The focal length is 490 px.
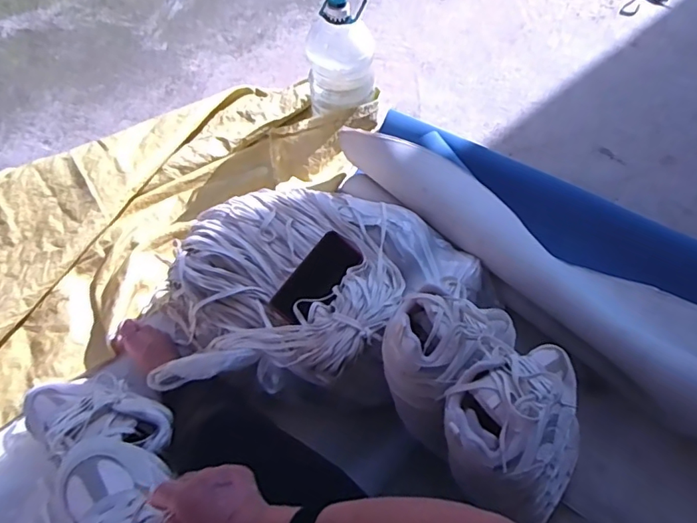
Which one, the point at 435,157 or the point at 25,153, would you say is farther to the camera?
the point at 25,153

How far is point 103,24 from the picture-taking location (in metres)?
1.579

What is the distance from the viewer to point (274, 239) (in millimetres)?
839

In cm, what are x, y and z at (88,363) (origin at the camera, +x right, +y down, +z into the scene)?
(-48.6, 19.0, 99.3)

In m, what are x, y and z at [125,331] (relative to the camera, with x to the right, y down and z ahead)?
(-0.407, 0.127, 0.962)

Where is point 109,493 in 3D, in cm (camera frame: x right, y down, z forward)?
(-23.3, 22.8, 52.3)

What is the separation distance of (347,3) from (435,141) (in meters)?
0.370

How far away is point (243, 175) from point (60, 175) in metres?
0.391

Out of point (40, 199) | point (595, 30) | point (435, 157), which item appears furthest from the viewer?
point (595, 30)

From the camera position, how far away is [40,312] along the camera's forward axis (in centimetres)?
104.9

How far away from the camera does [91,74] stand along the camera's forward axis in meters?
1.456

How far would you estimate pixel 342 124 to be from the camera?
3.899 ft

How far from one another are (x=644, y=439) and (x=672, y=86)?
42.66 inches

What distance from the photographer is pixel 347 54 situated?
1085mm

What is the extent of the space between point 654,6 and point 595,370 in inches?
56.55

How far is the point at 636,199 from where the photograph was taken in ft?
3.826

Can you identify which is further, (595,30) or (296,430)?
(595,30)

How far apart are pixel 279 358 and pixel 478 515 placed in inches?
19.83

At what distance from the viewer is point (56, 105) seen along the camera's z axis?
4.597 ft

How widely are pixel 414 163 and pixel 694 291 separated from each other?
673mm

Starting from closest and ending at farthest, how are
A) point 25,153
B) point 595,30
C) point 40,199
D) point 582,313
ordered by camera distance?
point 582,313 → point 40,199 → point 25,153 → point 595,30

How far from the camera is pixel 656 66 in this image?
1.411 metres

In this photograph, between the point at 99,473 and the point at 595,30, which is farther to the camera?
the point at 595,30
